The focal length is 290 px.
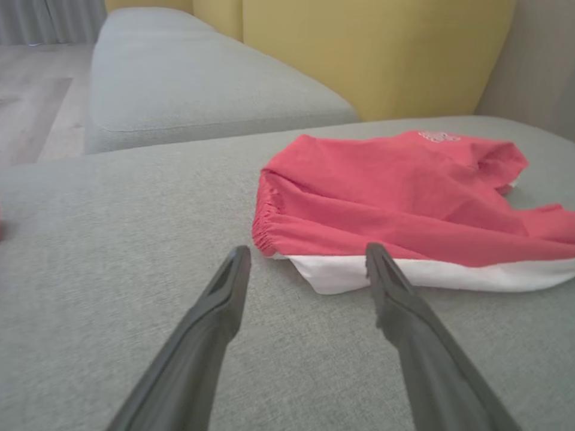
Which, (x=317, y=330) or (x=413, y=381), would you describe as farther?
(x=317, y=330)

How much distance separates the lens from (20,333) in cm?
16.0

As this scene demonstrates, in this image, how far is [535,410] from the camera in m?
0.15

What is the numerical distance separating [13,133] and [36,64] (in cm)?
123.1

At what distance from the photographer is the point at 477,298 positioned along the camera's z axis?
20.3 centimetres

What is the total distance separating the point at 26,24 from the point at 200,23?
6.716 ft

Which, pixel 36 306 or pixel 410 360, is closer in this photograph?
pixel 410 360

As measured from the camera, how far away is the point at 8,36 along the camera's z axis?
2.42 meters

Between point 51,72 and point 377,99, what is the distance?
2180 mm

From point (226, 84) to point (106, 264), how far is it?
20.81 inches

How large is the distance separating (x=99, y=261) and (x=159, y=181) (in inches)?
4.18

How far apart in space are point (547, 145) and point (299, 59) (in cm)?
73.0

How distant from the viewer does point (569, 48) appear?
1.744 ft

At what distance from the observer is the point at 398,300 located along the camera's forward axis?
3.03 inches

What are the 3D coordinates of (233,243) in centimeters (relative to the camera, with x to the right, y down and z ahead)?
(-4.1, 2.1, 22.2)

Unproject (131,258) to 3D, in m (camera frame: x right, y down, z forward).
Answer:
(-0.108, 0.029, 0.206)

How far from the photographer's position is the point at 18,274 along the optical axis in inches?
7.48

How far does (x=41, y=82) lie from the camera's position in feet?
5.45

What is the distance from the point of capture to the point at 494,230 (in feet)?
0.66

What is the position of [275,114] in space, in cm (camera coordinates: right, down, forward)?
(-2.7, -20.3, 58.5)

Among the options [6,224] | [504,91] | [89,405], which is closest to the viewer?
[89,405]

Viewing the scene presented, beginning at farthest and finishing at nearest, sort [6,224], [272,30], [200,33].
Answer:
[200,33] → [272,30] → [6,224]

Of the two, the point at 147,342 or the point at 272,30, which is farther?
the point at 272,30
